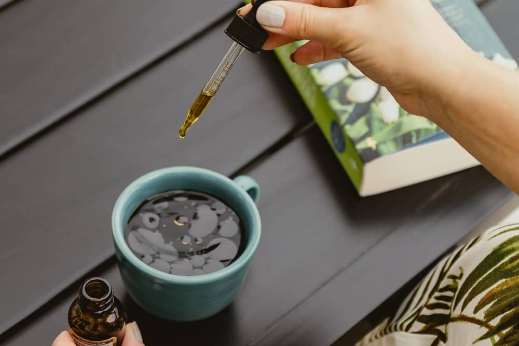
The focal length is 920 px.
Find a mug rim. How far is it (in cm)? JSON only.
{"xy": [173, 277], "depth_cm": 51.9}
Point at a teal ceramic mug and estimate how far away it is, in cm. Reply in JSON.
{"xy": [181, 287], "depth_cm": 52.5}
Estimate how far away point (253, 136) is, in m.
0.651
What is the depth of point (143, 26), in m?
0.674
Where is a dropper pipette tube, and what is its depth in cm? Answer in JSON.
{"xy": [212, 87], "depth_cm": 58.3}
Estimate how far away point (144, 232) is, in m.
0.556
